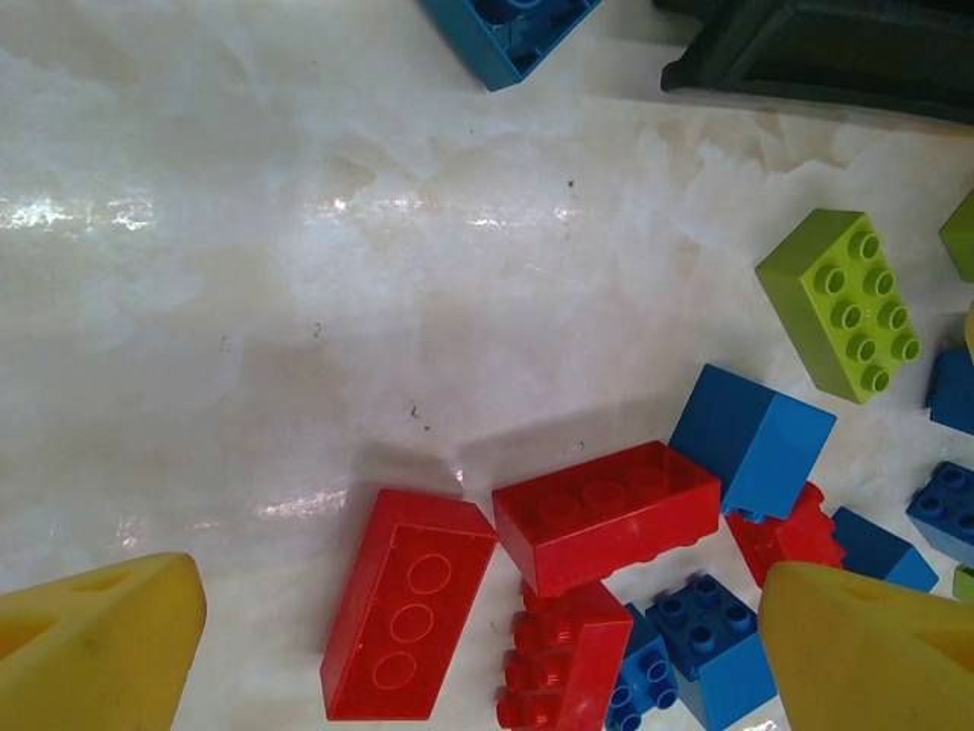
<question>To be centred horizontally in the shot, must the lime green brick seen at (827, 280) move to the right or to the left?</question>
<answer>left</answer>
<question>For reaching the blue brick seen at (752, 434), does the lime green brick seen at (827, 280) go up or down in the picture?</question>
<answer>down</answer>
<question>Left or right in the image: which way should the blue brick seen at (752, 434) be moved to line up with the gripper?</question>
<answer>left</answer>
